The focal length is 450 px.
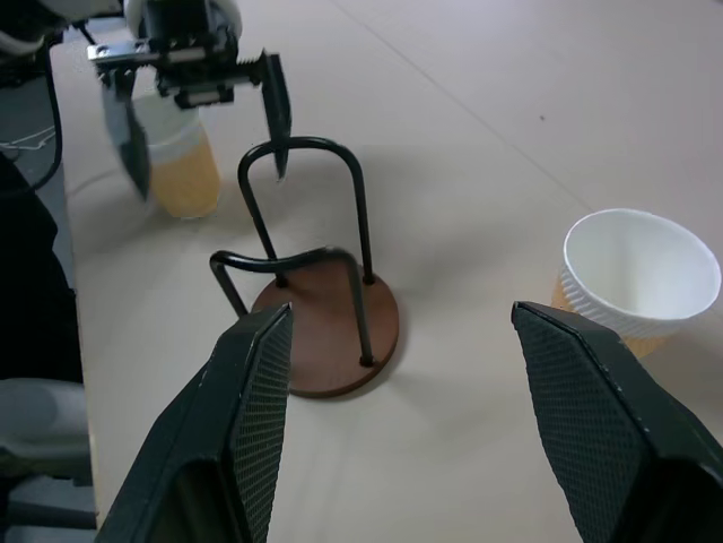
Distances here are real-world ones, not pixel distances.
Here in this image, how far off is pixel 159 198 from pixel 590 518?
0.38m

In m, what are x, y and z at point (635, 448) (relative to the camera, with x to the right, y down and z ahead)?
(0.038, 0.024, 0.060)

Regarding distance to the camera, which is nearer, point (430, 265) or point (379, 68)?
point (430, 265)

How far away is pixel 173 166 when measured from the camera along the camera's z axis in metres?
0.34

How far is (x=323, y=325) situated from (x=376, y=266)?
6.4 cm

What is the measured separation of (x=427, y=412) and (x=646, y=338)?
0.12 metres

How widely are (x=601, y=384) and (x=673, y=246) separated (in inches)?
8.75

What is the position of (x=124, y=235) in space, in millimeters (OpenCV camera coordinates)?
(-200, -30, 384)

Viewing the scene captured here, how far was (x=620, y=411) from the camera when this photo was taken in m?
0.06

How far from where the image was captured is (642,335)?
0.733ft

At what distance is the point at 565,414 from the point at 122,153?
24.3 cm

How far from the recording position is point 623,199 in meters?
0.36

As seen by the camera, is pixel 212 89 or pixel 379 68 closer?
pixel 212 89

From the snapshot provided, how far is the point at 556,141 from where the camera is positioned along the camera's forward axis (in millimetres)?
415

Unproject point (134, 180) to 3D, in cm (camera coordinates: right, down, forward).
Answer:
(-12.1, -4.9, 24.2)

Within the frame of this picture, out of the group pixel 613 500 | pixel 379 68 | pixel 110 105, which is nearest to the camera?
pixel 613 500

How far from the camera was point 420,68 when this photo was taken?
20.11 inches

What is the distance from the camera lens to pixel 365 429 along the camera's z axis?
268mm

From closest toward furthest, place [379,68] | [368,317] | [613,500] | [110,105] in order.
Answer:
1. [613,500]
2. [110,105]
3. [368,317]
4. [379,68]

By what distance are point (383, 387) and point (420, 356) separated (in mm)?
32

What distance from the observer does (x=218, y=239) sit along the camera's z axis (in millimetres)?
369

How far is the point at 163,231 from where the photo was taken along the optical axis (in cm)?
38.2
